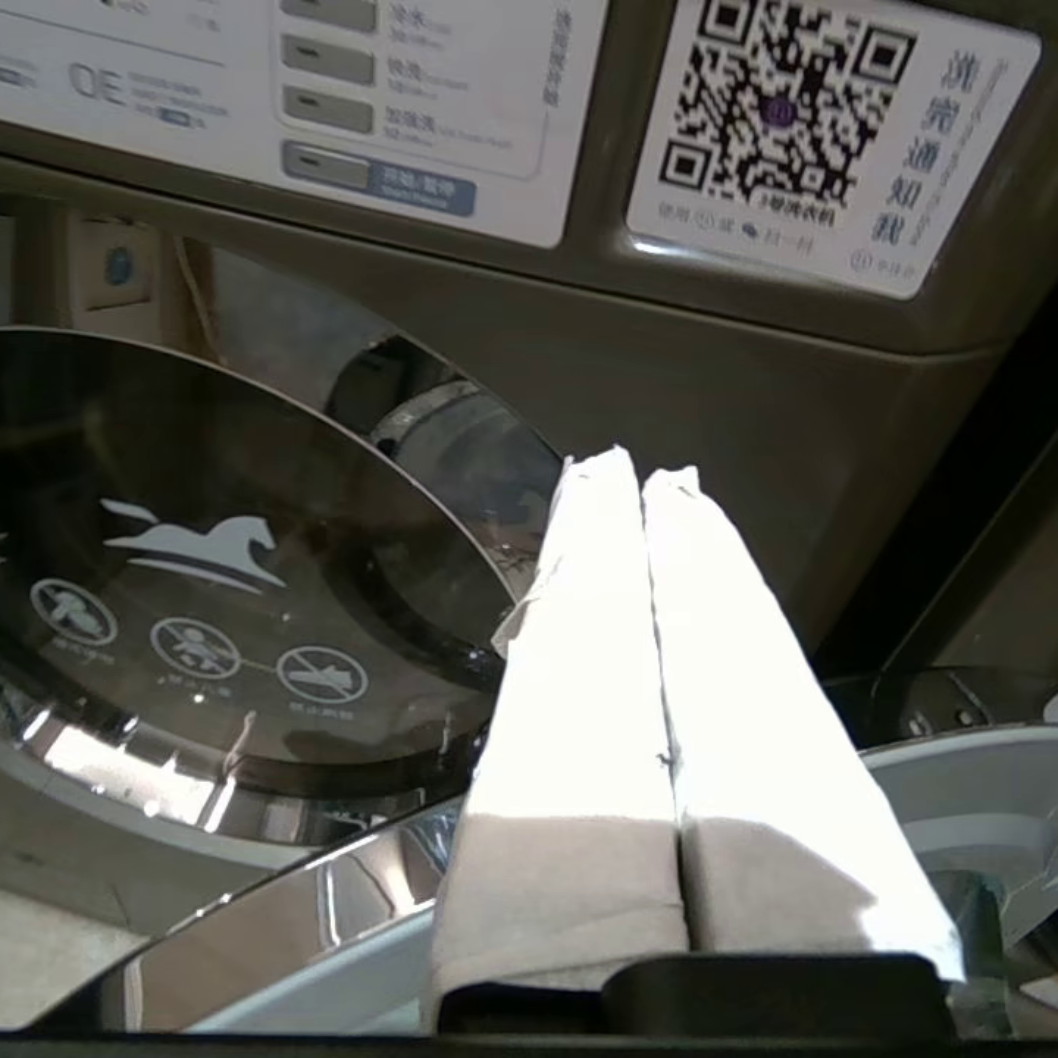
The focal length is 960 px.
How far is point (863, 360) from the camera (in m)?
0.339
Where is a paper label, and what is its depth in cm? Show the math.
Position in the image: (833, 105)
Endpoints: (657, 91), (981, 169)
Size in the image = √((981 − 657)² + (169 − 91)²) = 333 px
Real size ≈ 10.2 cm
Depth = focal length × real size ÷ size in the image = 960 × 10.2 ÷ 333 = 29.4 cm
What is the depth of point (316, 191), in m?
0.316
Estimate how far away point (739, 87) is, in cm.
27.7
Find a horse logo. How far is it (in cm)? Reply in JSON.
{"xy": [227, 545], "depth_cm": 51.4}
